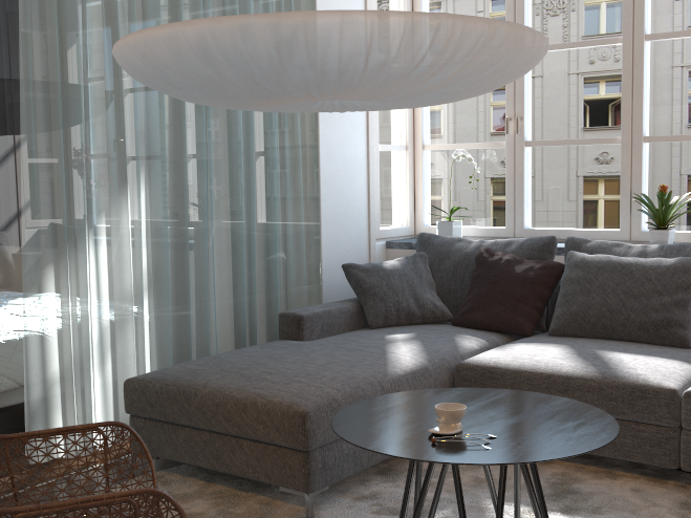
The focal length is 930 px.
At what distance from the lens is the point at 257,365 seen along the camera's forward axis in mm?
3782

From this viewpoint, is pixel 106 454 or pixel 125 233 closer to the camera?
pixel 106 454

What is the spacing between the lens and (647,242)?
195 inches

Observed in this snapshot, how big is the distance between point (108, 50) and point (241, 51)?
150 cm

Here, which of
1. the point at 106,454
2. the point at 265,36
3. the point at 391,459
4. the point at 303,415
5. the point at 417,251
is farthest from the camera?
the point at 417,251

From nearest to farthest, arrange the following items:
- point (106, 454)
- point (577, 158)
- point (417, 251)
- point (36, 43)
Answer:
point (106, 454) → point (36, 43) → point (417, 251) → point (577, 158)

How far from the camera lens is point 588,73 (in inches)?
2442

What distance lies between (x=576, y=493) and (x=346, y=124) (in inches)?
101

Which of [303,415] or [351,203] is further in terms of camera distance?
[351,203]

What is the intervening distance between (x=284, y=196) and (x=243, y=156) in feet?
1.19

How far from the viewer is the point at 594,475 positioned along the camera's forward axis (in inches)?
143

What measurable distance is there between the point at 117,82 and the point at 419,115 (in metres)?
2.30

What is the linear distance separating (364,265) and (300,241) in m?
0.37

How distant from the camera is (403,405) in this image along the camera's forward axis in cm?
296

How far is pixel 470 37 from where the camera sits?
2626 millimetres

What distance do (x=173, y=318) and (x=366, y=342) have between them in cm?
89

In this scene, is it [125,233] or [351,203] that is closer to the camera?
[125,233]

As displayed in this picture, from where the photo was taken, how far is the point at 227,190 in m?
4.48

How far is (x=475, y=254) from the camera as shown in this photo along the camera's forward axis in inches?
191

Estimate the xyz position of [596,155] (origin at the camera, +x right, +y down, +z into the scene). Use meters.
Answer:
(16.77, -6.90, 62.03)

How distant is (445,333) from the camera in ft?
14.6

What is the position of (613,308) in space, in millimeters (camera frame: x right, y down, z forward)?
(1217, 226, 4192)

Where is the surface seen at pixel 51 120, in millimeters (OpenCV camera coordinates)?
(-1159, -548, 3676)
